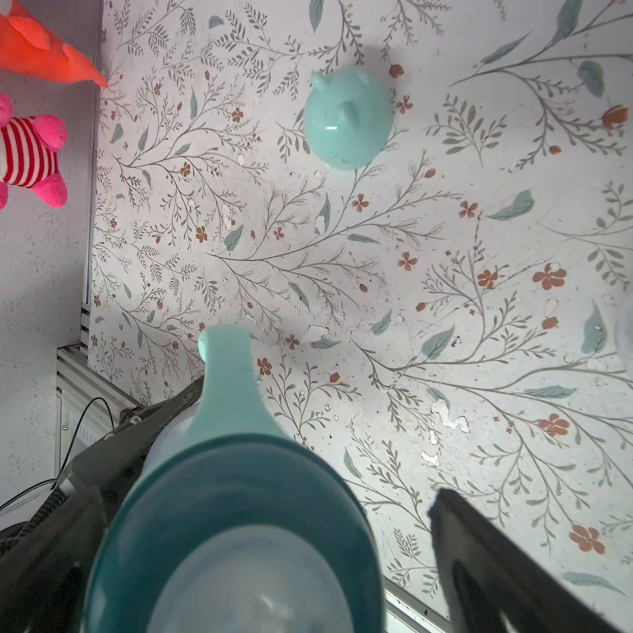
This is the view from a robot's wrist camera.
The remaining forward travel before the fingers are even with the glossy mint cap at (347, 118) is 22.7 cm.
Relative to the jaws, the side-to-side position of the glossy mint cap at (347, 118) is 5.6 cm to the right.
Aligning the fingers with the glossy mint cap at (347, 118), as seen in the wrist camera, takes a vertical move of 8.9 cm up.
